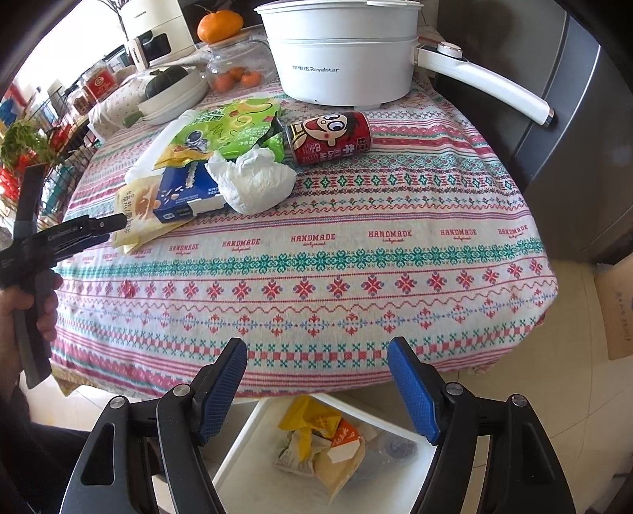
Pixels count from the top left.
Estimate the extra distance from the camera to the point at (483, 161) compared with the point at (409, 329). [cm]
5.9 centimeters
Work out how far the part-filled bin at pixel (245, 447) is from the camera's viewpoint. [cm]
20.6 centimeters
What's the z-distance of the point at (204, 159) from the camera? [cm]
20.9 centimeters
Is the point at (256, 84) at less than 10 centimeters from the camera? Reply YES or NO.
NO
Hey, which is nearer the camera, the point at (423, 188) or the point at (258, 395)?
the point at (258, 395)
What is the true 3D distance from the part-filled bin at pixel (245, 447) to the point at (258, 395)? [cm]
9.1 centimeters
What is the distance between the point at (483, 161) and the point at (409, 329), measured point to point? [cm]
24.5 centimeters
Check: the point at (184, 400) nearer than 4 centimeters to camera? Reply YES or NO.
NO
